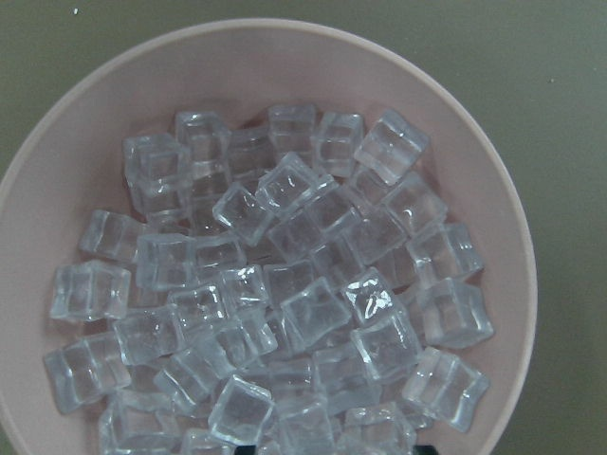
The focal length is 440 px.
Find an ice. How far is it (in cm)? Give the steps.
Position in the image: (91, 289)
Edges: (87, 320), (93, 260)
Size in the image = √((93 − 87)² + (320 − 260)²) = 60 px
True size ≈ 2.5 cm
Depth = focal length × true size / size in the image = 440 × 2.5 / 60 = 18.3 cm
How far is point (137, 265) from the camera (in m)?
0.195
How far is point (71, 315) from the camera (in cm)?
17.9
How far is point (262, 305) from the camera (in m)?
0.203
